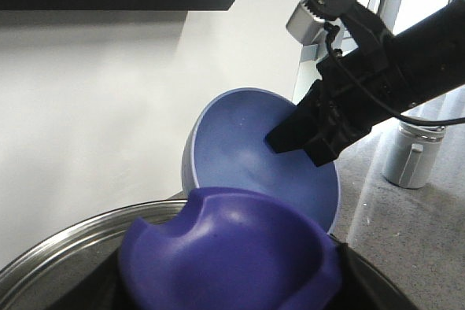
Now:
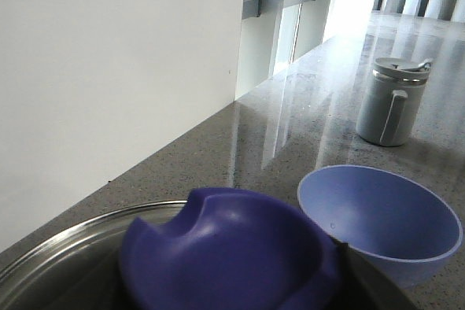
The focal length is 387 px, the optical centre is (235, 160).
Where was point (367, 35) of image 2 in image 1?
hidden
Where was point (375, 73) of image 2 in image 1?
[400, 129]
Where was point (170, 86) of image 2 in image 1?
hidden
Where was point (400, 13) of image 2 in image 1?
hidden
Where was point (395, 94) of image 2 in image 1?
[412, 147]
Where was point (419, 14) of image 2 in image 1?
out of view
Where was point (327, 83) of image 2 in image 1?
hidden
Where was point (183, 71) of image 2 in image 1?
hidden
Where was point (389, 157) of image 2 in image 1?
[404, 197]
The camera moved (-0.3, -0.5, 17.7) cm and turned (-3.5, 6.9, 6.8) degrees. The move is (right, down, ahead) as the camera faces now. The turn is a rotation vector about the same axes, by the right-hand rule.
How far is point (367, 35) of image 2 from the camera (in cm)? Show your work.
Match in image 1: hidden, so can't triangulate
Depth ≈ 142.0 cm
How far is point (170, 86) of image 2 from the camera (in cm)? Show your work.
Match in image 1: hidden, so can't triangulate
Depth ≈ 52.8 cm
